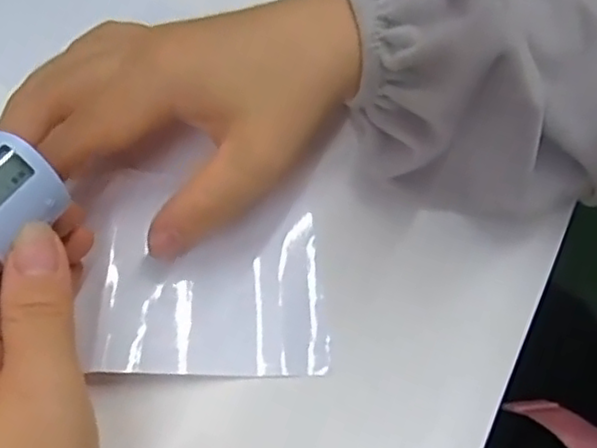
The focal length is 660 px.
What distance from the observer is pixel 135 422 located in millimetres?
247

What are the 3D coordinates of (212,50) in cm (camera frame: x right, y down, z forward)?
(-3.2, -6.4, 23.9)

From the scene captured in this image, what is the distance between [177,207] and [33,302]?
0.066 m

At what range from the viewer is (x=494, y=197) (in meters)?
0.287

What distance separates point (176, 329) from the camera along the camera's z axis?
261mm

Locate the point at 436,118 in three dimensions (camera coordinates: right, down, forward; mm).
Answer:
(52, -40, 255)

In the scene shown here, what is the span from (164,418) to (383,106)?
0.489 feet

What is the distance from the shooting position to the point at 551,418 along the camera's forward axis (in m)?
0.406

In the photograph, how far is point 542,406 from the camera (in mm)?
418

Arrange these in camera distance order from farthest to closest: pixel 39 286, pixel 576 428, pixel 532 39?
pixel 576 428 → pixel 532 39 → pixel 39 286

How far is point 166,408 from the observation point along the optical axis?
25.3cm

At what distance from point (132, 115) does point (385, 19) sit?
0.332 feet

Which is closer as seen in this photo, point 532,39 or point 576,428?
point 532,39

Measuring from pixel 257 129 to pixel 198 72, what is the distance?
0.029m

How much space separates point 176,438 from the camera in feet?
0.825

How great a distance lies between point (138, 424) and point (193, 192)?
89 mm

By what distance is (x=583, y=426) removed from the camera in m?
0.397

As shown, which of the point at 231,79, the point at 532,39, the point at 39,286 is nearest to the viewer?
the point at 39,286

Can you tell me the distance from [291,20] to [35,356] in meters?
0.158

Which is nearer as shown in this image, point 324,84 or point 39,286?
point 39,286

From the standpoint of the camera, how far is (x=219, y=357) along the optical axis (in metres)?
0.265

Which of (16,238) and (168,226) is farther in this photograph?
(168,226)

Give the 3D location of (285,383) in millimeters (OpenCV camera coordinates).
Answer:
(-5, 63, 266)
